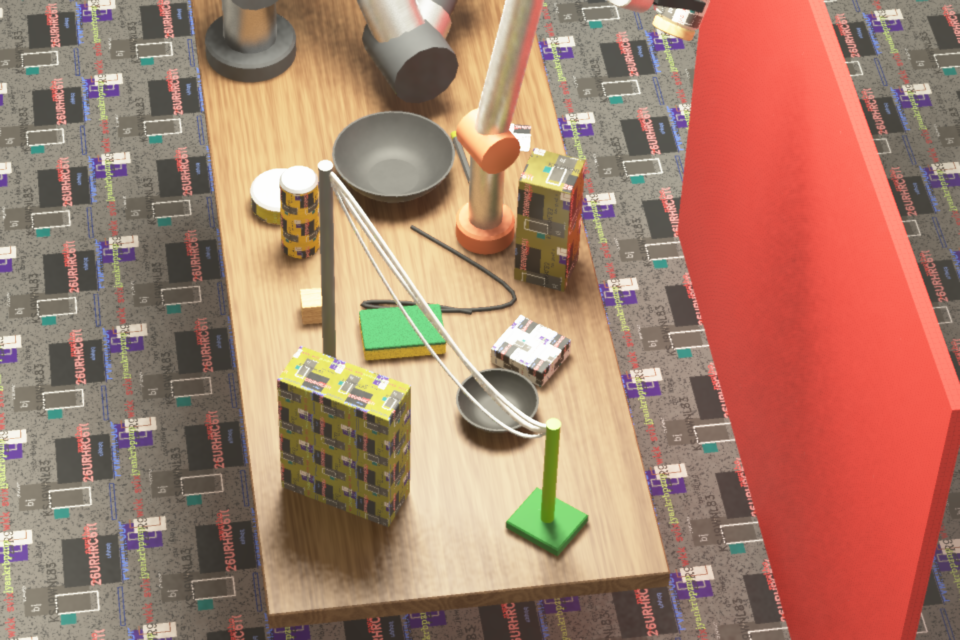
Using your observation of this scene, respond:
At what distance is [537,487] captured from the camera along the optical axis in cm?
362.7

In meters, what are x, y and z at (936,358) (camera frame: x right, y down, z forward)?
(0.556, 0.047, 3.442)

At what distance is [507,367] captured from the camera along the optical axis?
3776 millimetres

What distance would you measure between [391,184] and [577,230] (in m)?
0.307

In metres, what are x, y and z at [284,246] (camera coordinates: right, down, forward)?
(-0.270, -0.102, 3.905)

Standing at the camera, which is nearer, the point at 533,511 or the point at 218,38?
the point at 533,511

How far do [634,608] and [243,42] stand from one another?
3.525 ft

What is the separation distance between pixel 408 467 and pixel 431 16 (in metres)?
0.783

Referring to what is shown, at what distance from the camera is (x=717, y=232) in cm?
463.7

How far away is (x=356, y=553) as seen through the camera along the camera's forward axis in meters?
3.564

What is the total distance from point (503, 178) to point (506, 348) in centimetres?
24.8

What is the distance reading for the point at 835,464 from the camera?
398.7 centimetres

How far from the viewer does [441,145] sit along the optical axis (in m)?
4.025

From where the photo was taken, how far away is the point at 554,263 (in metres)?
3.848

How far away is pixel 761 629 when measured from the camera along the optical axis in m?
4.389

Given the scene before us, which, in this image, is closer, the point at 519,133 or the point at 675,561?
the point at 519,133

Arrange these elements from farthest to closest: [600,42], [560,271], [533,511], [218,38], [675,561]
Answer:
[600,42], [675,561], [218,38], [560,271], [533,511]
